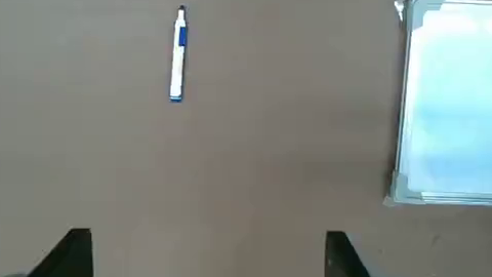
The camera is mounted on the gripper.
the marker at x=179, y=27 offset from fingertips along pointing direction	42.2 centimeters
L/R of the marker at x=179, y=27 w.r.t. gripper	left
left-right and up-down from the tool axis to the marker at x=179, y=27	left: 7.3 centimeters, up: 11.1 centimeters
